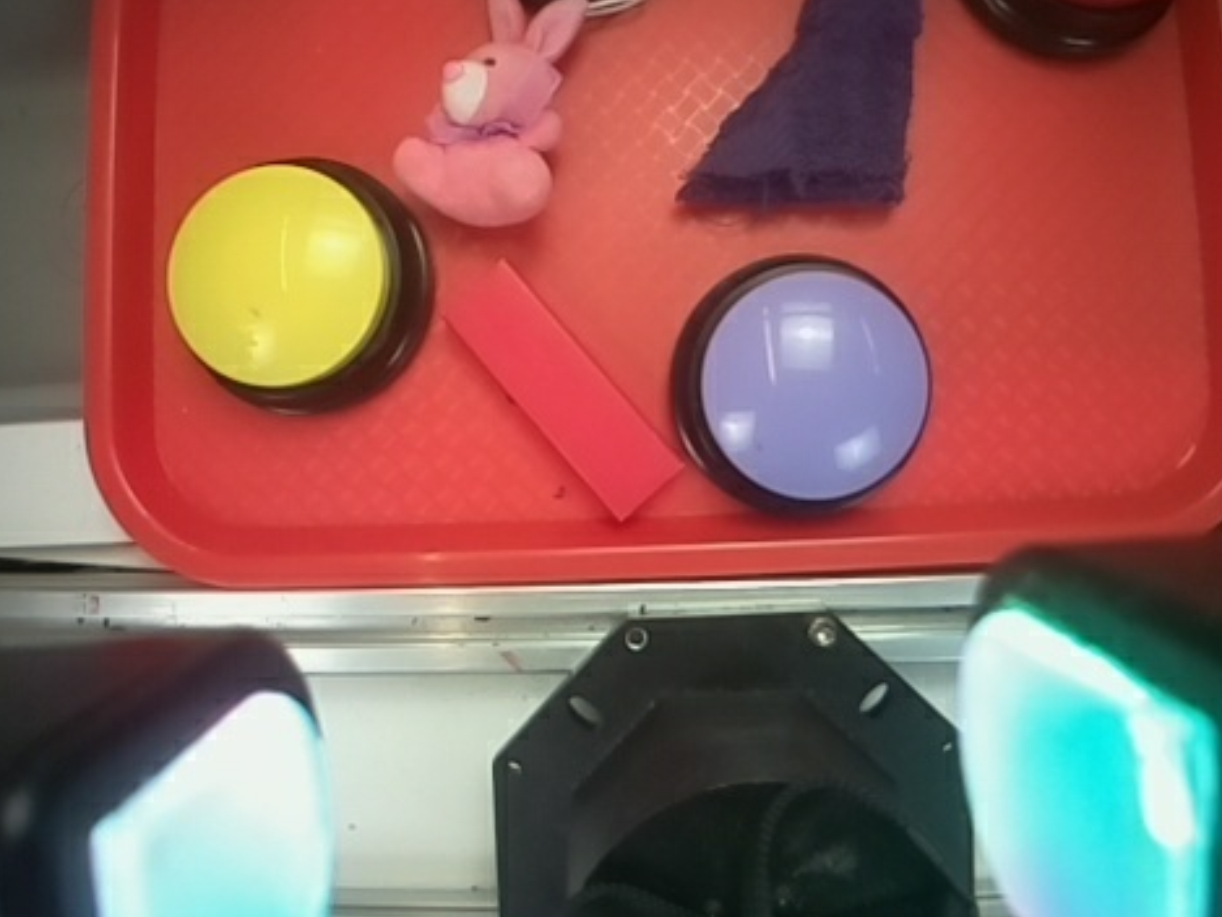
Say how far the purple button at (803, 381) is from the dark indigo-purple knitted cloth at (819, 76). About 10.5 cm
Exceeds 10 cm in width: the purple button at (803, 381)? No
